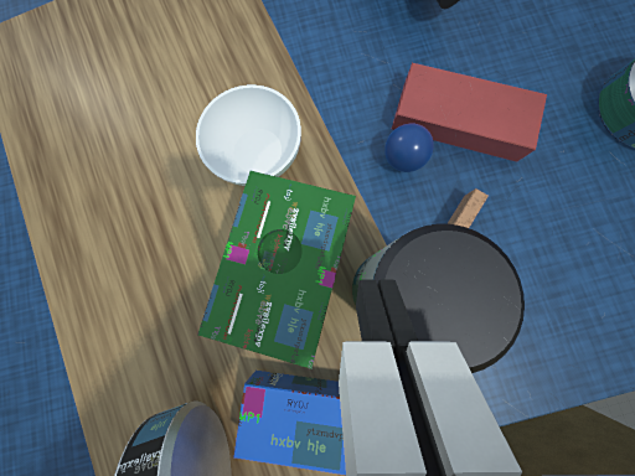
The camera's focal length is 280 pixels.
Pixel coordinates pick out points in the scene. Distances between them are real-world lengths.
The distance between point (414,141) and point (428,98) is 5.3 cm.
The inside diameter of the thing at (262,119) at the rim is 8.2 cm.
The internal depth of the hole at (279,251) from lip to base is 0.6 cm.
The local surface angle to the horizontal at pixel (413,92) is 0°.
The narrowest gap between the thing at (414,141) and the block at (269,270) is 5.8 cm.
